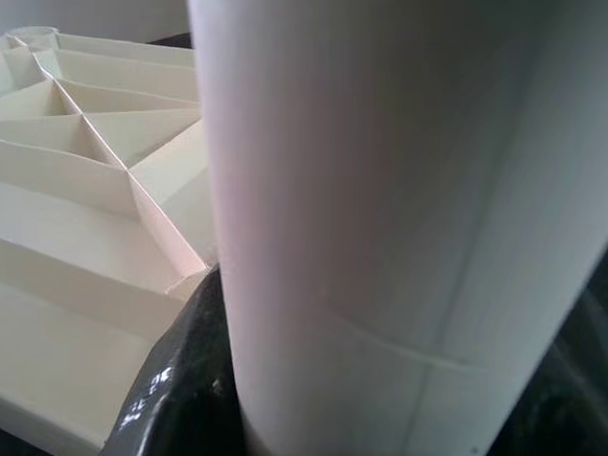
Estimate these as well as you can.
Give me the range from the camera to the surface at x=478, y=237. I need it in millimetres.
46 millimetres.
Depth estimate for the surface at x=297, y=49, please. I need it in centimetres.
4.1 centimetres.
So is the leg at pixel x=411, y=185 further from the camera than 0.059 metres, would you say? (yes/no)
No.
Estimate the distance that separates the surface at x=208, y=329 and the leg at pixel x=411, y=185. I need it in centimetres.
3.7 centimetres.
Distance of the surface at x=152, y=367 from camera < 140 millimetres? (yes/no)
Yes.
